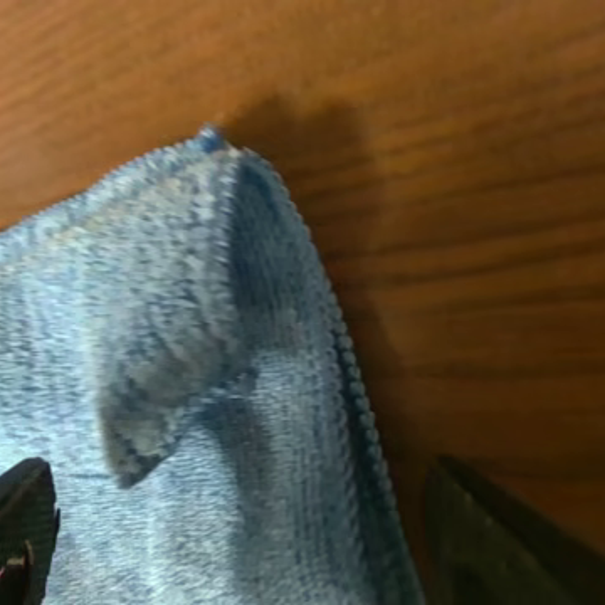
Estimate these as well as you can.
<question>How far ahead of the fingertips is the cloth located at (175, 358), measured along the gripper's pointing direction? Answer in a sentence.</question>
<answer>In the gripper's forward direction, the gap from the tips to the cloth located at (175, 358) measures 1.9 cm.</answer>
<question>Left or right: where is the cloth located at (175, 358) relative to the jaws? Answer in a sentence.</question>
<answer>The side of the gripper that the cloth located at (175, 358) is on is the left.</answer>
